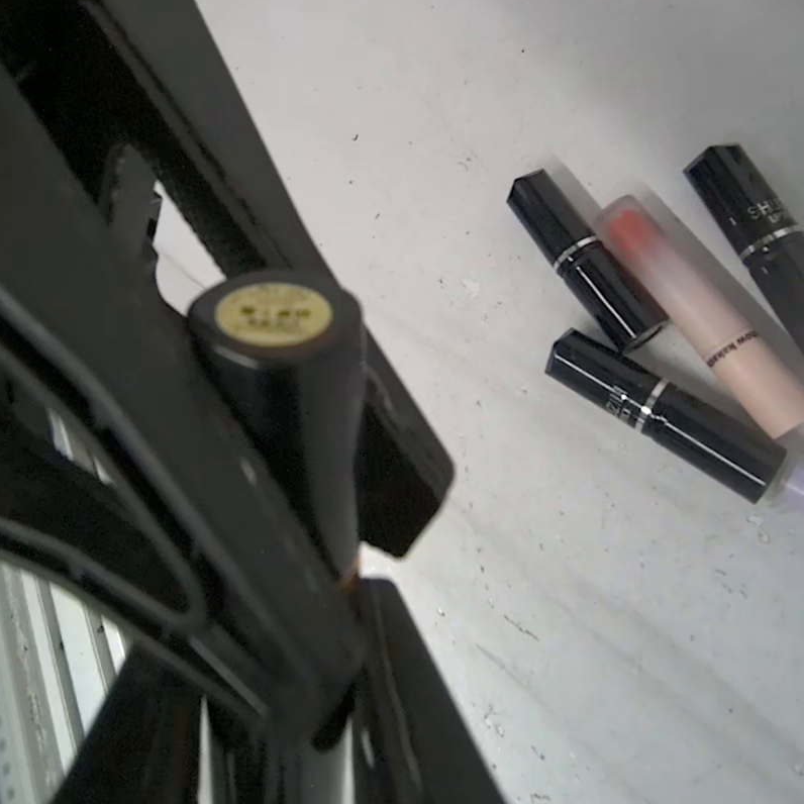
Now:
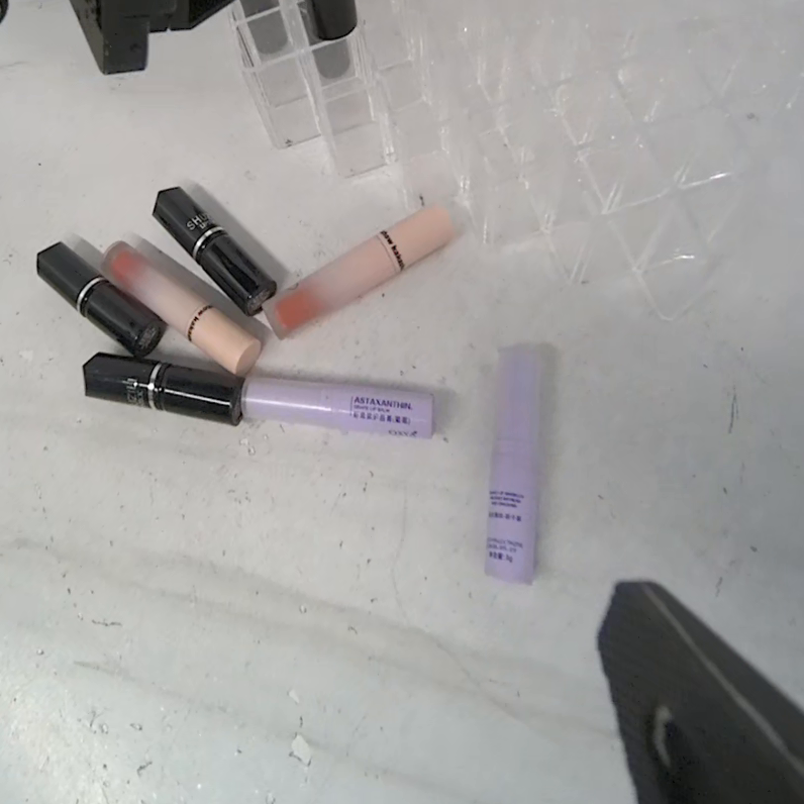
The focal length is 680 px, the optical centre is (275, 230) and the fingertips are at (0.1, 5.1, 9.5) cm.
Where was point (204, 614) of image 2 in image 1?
[648, 691]
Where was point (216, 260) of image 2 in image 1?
[788, 280]
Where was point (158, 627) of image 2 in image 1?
[584, 669]
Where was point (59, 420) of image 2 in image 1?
[499, 379]
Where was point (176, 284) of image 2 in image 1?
[704, 282]
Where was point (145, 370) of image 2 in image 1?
[638, 381]
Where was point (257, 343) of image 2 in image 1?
out of view
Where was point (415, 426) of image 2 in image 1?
out of view
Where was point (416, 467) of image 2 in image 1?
out of view
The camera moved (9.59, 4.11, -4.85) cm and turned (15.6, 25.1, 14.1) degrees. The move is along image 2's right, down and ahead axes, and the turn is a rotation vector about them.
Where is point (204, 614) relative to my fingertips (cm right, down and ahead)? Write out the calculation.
In image 1: (648, 691)
Lens distortion: small
With the camera's turn undone = (648, 691) rotated by (-15.6, -25.1, -14.1) degrees = (481, 820)
Parallax in x = 481 - 204 = 277 px
Pixels from centre = 481 - 275 = 206 px
Depth = (focal length · move right - pixels from centre · move ahead) / parallax = (680 · 9.59 - 206 · (-4.85)) / 277 = (6521.2 - (-999.1)) / 277 = 7520.3 / 277 = 27.1 cm
Right of the camera ≈ -2.8 cm
Down from the camera ≈ 14.3 cm
From the fingertips = (right, down, depth) - fingertips = (-2.8, 14.3, 27.1) - (0.1, 5.1, 9.5) = (-2.9, 9.2, 17.6) cm
Is that point where the fingertips would close? no
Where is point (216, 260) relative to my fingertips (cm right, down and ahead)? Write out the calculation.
In image 1: (788, 280)
Lens distortion: small
With the camera's turn undone = (788, 280) rotated by (-15.6, -25.1, -14.1) degrees = (447, 371)
Parallax in x = 447 - 216 = 231 px
Pixels from centre = 447 - 275 = 172 px
Depth = (focal length · move right - pixels from centre · move ahead) / parallax = (680 · 9.59 - 172 · (-4.85)) / 231 = (6521.2 - (-834.2)) / 231 = 7355.4 / 231 = 31.8 cm
Right of the camera = (x - centre x) · depth / focal length = (216 - 275) · 31.8 / 680 = -2.8 cm
Down from the camera = (y - centre y) · depth / focal length = (260 - 230) · 31.8 / 680 = 1.4 cm
From the fingertips = (right, down, depth) - fingertips = (-2.8, 1.4, 31.8) - (0.1, 5.1, 9.5) = (-2.9, -3.7, 22.3) cm
Is that point where the fingertips would close? no
